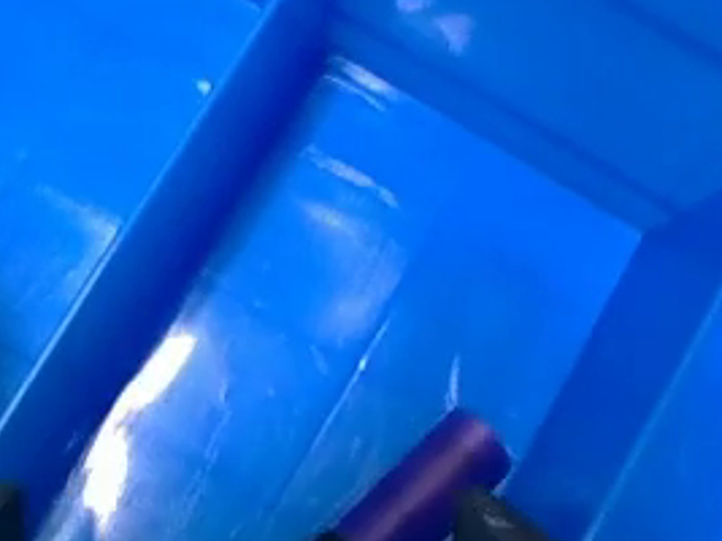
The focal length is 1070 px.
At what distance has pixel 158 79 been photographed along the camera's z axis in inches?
8.71

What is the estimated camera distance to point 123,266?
6.53 inches

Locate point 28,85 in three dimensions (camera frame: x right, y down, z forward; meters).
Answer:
(-0.068, -0.038, 0.217)

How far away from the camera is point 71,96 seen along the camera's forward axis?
0.714 ft

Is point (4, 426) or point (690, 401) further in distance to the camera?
point (690, 401)

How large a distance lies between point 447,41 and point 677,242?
0.057 metres

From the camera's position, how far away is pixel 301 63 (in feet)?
0.688

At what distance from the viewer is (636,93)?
0.188 meters

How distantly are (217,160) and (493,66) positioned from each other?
0.181ft

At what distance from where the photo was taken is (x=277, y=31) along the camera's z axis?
0.590 ft

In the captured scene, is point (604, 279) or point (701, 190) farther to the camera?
point (604, 279)

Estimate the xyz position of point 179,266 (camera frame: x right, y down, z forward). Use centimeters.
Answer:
(-3.4, -0.1, 20.0)

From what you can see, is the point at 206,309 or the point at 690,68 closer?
the point at 690,68

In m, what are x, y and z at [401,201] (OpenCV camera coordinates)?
(0.008, -0.014, 0.223)

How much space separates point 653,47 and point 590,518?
7.4cm

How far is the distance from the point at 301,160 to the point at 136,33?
4.3cm

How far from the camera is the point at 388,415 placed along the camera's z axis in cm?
21.2

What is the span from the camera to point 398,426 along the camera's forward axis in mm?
212

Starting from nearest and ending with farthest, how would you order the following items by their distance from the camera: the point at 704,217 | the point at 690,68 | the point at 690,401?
the point at 690,68, the point at 704,217, the point at 690,401

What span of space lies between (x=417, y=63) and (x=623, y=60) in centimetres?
4.7

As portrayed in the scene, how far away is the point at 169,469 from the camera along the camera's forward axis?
0.662 ft

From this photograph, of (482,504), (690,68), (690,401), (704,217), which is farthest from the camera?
(690,401)

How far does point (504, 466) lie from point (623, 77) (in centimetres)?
7.0
